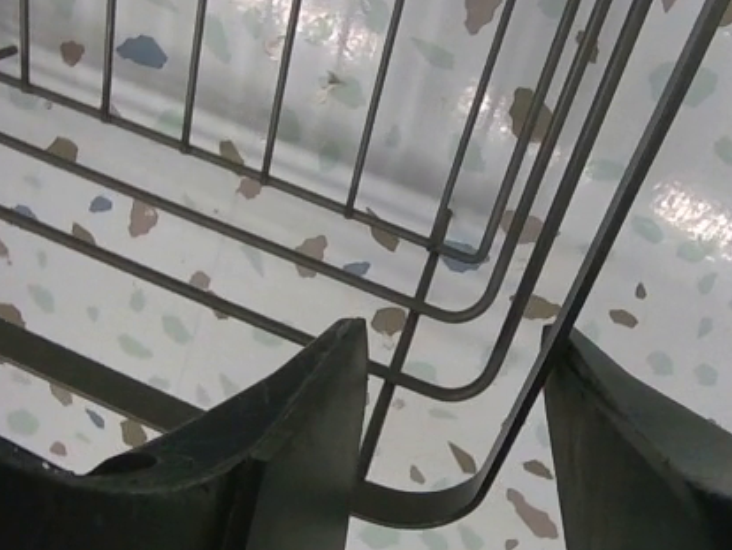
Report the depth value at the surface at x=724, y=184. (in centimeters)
20.6
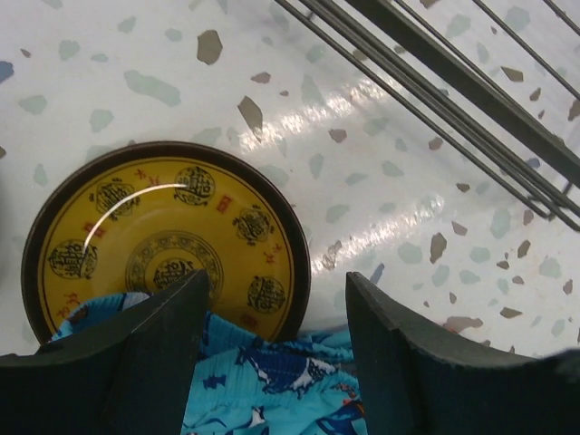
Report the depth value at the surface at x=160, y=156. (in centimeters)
18.7
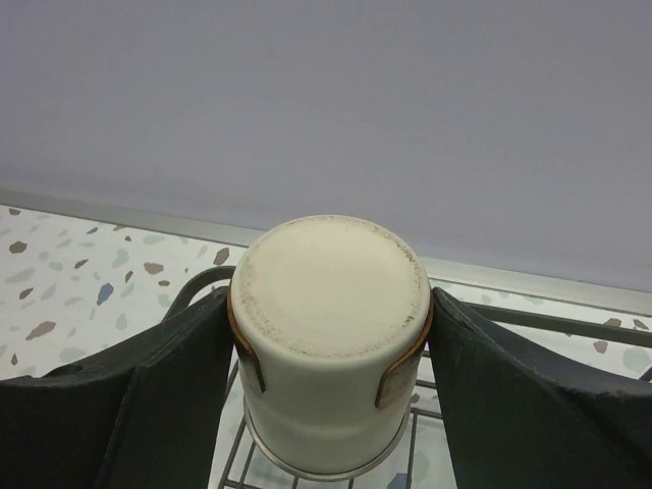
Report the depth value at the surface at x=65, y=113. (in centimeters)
35.0
